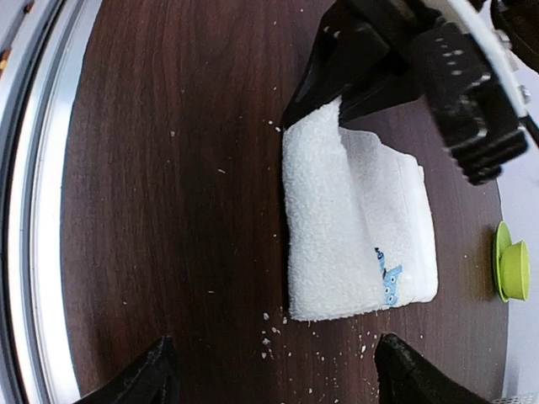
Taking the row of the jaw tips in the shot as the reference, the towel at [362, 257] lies above it.
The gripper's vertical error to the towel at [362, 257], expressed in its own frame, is 10 mm up.
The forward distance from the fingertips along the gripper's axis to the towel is 46 mm.
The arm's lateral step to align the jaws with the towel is 41 mm to the right.
